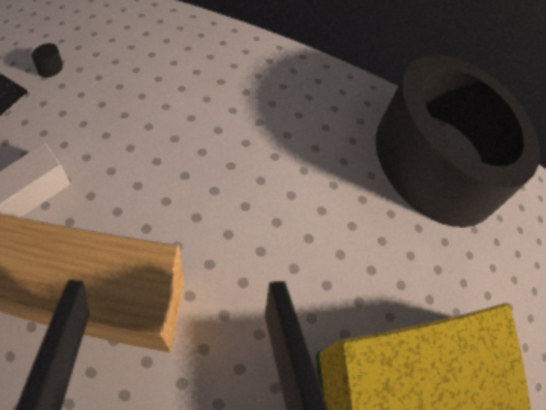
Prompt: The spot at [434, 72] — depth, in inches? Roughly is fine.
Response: 9

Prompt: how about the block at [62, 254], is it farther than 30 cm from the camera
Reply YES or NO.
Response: NO

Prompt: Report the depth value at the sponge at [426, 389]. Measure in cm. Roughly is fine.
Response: 15

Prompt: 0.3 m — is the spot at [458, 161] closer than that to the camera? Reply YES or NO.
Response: YES

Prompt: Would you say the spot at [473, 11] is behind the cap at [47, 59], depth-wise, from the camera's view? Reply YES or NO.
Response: YES

